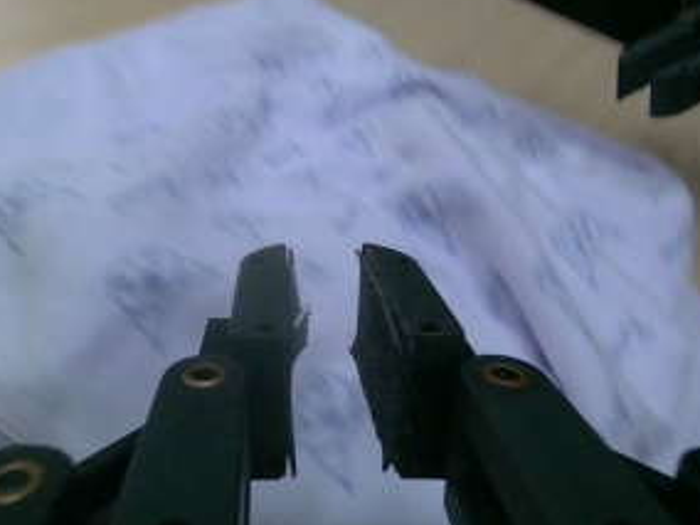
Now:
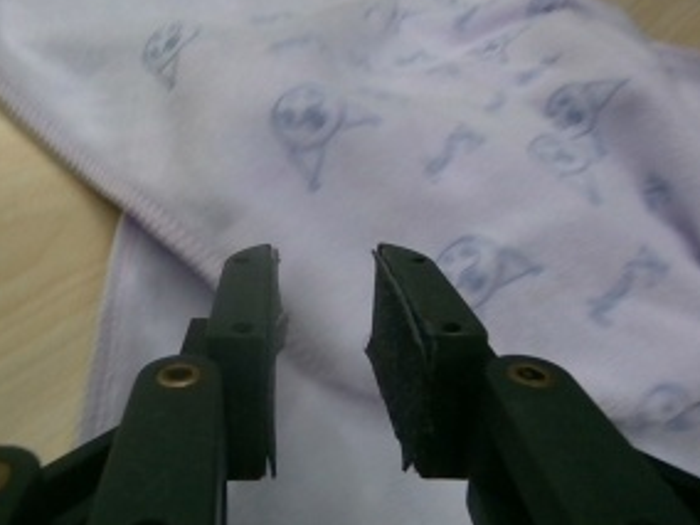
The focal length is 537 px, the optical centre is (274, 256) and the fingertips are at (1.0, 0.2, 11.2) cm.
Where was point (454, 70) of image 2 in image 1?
[317, 171]
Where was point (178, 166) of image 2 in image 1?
[21, 344]
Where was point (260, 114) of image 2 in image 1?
[112, 266]
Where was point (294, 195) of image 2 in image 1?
[139, 359]
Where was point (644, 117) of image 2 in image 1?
[482, 217]
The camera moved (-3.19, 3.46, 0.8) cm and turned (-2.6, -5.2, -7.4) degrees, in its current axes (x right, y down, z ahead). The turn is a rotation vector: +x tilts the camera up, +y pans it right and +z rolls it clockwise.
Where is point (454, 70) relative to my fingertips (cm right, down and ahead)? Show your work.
Same point in image 1: (317, 171)
Lens distortion: small
Without the rotation = (317, 171) rotated by (2.6, 5.2, 7.4) degrees = (379, 154)
Shift in y = 154 - 70 = 84 px
Pixels from centre = 154 - 256 = -102 px
Depth = (focal length * move down - pixels from centre * move ahead) / shift = (537 * 3.46 - (-102) * 0.8) / 84 = (1858.02 - (-81.6)) / 84 = 1939.62 / 84 = 23.1 cm
Right of the camera = (x - centre x) * depth / focal length = (454 - 274) * 23.1 / 537 = 7.7 cm
Down from the camera = (y - centre y) * depth / focal length = (70 - 256) * 23.1 / 537 = -8.0 cm
From the fingertips = (right, down, depth) - fingertips = (7.7, -8.0, 23.1) - (1.0, 0.2, 11.2) = (6.7, -8.2, 11.9) cm
If I closed now, would that point be between the fingertips? no
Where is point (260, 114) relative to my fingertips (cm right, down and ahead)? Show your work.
Same point in image 1: (112, 266)
Lens distortion: small
Without the rotation = (112, 266) rotated by (2.6, 5.2, 7.4) degrees = (165, 224)
Shift in y = 224 - 114 = 110 px
Pixels from centre = 224 - 256 = -32 px
Depth = (focal length * move down - pixels from centre * move ahead) / shift = (537 * 3.46 - (-32) * 0.8) / 110 = (1858.02 - (-25.6)) / 110 = 1883.62 / 110 = 17.1 cm
Right of the camera = (x - centre x) * depth / focal length = (260 - 274) * 17.1 / 537 = -0.4 cm
Down from the camera = (y - centre y) * depth / focal length = (114 - 256) * 17.1 / 537 = -4.5 cm
From the fingertips = (right, down, depth) - fingertips = (-0.4, -4.5, 17.1) - (1.0, 0.2, 11.2) = (-1.4, -4.7, 5.9) cm
If I closed now, would that point be between the fingertips? no
